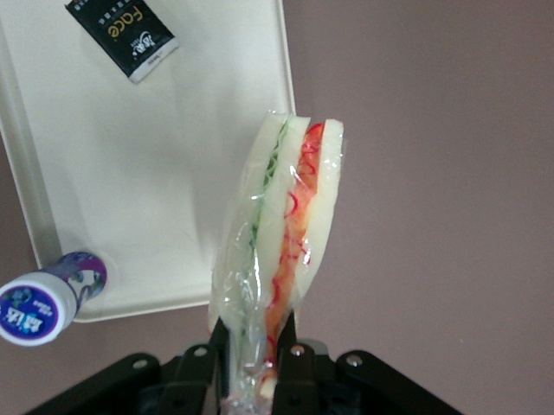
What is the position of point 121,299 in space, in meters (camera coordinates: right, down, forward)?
(-0.165, 0.095, 0.343)

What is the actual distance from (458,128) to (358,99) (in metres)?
0.111

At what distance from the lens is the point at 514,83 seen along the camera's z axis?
0.343m

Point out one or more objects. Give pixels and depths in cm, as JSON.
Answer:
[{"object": "small purple-and-white cup", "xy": [48, 298], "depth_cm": 25.4}, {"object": "brown tabletop", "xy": [433, 173], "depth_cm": 35.1}, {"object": "sandwich", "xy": [280, 242], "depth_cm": 14.9}]

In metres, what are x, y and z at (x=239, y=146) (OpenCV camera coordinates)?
(-0.041, -0.061, 0.328)

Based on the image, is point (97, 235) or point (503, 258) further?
point (503, 258)

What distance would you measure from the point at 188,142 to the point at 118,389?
26.2 cm

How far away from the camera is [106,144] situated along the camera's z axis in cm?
31.7

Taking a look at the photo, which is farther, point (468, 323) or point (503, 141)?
point (468, 323)

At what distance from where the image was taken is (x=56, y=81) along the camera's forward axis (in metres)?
0.305

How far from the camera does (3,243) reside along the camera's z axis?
0.324 metres

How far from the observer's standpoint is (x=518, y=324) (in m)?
0.390

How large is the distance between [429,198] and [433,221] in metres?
0.026

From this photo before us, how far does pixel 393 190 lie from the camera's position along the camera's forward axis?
0.350 m

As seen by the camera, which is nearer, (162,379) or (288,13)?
(162,379)

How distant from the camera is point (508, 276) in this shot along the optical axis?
0.379 meters

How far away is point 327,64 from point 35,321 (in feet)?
1.099

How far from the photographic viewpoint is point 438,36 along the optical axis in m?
0.328
